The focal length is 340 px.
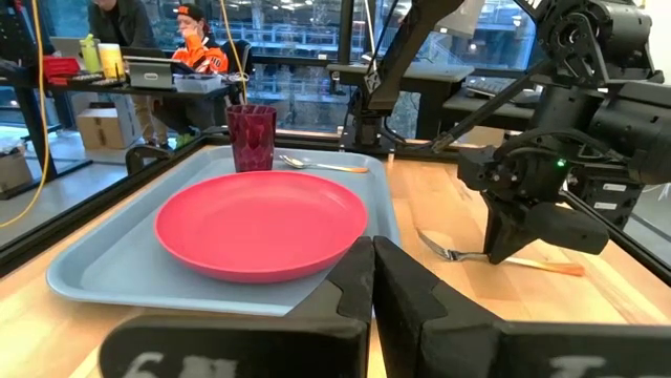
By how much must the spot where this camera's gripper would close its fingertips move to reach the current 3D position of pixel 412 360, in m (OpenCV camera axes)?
(0.004, 0.013, -0.046)

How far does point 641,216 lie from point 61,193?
4.116 m

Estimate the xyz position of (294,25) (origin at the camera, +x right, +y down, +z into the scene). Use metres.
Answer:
(-0.422, -1.582, 3.212)

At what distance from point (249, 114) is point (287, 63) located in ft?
9.776

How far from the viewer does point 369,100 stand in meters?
0.692

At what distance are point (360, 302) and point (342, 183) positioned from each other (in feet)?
1.874

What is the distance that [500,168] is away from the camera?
1.153ft

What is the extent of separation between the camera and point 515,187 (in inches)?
13.86

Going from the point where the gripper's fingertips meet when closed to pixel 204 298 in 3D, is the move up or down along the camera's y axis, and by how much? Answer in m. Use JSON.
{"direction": "down", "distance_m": 0.086}

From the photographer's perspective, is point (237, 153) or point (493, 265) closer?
point (493, 265)

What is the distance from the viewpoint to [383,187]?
22.34 inches

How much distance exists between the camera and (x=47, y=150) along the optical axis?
2346 mm

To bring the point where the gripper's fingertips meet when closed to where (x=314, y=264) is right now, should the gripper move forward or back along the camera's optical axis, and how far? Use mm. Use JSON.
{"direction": "forward", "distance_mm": 224}

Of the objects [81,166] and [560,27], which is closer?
[560,27]

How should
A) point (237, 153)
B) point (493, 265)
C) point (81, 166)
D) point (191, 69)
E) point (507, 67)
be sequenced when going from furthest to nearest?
point (507, 67) → point (81, 166) → point (191, 69) → point (237, 153) → point (493, 265)

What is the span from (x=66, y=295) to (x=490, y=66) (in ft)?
12.191

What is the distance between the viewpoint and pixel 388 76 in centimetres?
63.7

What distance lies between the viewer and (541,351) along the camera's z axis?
0.035 meters

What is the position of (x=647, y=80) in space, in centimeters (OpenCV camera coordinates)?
(28.6, -10.4, 31.1)

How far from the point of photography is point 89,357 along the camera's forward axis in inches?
10.35

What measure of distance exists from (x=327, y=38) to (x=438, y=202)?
3063 mm

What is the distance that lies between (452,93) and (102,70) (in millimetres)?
2080

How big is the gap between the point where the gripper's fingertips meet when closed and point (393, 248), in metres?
0.016

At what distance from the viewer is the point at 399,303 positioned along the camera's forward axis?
7.1 centimetres

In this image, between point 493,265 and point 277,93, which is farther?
point 277,93

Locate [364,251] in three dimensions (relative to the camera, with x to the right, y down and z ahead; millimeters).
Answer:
(7, 16, 91)

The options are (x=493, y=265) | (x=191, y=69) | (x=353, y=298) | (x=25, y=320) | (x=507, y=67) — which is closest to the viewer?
(x=353, y=298)
